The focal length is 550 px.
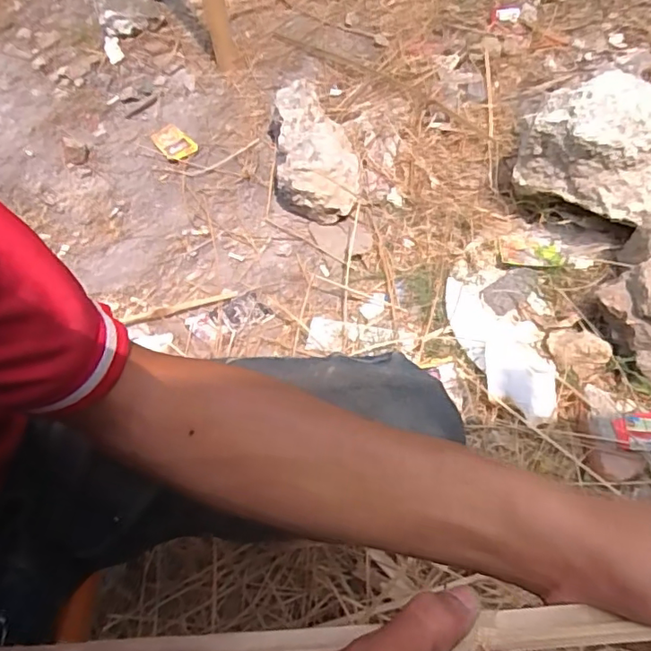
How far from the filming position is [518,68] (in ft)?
3.973

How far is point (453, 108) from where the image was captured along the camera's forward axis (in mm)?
1151

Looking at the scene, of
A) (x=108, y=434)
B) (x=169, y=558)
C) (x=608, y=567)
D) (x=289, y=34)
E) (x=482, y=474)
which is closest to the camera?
(x=608, y=567)

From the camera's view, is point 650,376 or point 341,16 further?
point 341,16

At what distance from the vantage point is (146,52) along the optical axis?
1.271 m

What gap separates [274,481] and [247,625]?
0.485m

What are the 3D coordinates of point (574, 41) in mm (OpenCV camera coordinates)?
(572, -652, 1260)

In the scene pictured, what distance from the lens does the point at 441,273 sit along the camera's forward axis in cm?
99.6

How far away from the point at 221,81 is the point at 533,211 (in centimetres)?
73.1

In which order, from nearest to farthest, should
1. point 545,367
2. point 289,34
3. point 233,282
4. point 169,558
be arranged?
point 169,558 → point 545,367 → point 233,282 → point 289,34

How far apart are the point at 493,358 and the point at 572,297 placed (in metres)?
0.192

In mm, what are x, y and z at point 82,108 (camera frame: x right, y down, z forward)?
(-528, -471, 1193)

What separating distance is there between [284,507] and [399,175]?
0.935m

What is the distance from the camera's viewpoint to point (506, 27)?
4.235 feet

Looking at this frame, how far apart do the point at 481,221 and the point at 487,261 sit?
0.297 feet

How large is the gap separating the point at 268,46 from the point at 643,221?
91.0 centimetres

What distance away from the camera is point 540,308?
94.3 cm

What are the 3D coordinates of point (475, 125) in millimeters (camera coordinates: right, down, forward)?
(312, -415, 1140)

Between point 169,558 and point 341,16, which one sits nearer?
point 169,558

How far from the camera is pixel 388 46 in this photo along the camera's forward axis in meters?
1.275

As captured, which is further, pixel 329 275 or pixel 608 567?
pixel 329 275

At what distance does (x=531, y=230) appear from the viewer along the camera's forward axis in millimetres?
1029

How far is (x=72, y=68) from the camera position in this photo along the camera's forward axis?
4.066 ft
